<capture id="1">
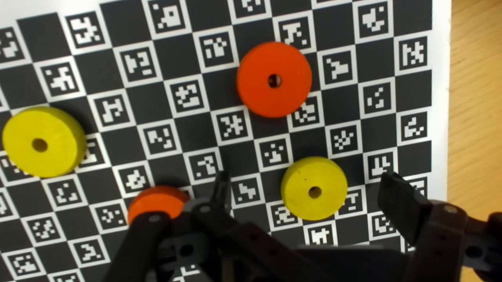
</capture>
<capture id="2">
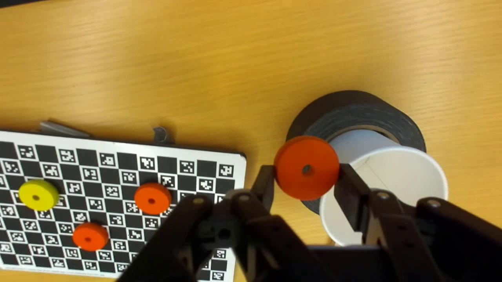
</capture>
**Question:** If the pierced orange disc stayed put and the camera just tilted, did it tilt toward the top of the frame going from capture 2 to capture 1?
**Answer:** no

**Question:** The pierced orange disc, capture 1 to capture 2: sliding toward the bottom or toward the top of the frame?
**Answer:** toward the bottom

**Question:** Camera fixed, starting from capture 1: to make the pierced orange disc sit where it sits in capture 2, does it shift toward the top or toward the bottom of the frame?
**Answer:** toward the bottom

